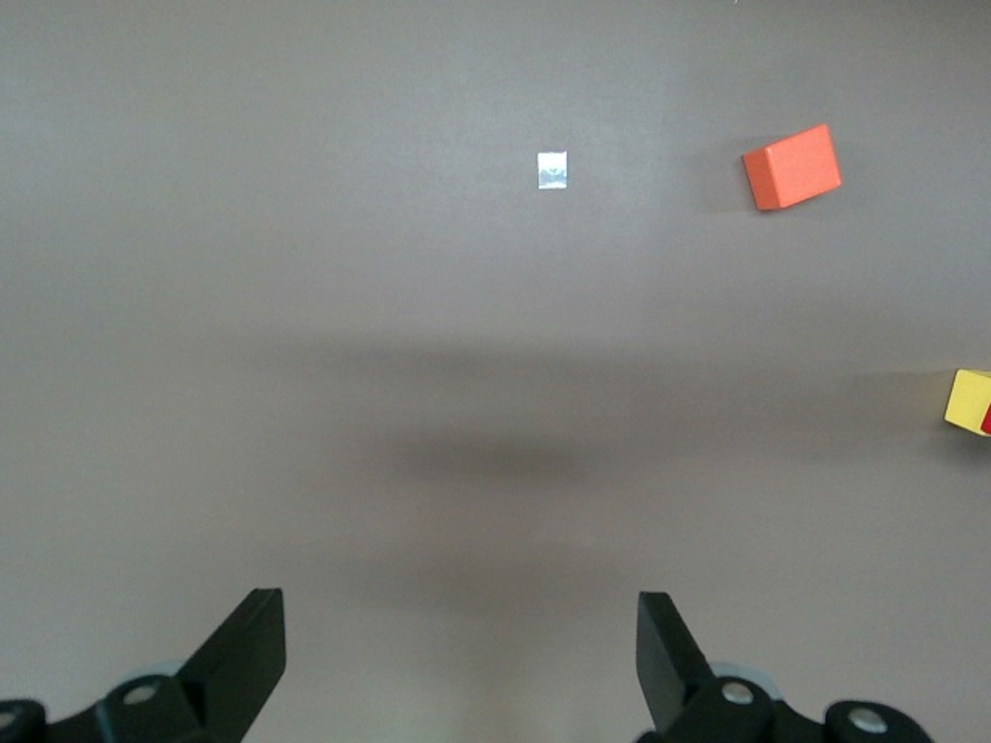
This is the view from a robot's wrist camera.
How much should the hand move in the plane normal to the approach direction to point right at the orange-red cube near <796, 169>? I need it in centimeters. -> Aligning the claw with the orange-red cube near <796, 169> in the gripper frame takes 24.1cm right and 19.8cm up.
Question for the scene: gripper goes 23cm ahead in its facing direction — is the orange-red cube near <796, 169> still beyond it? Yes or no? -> yes
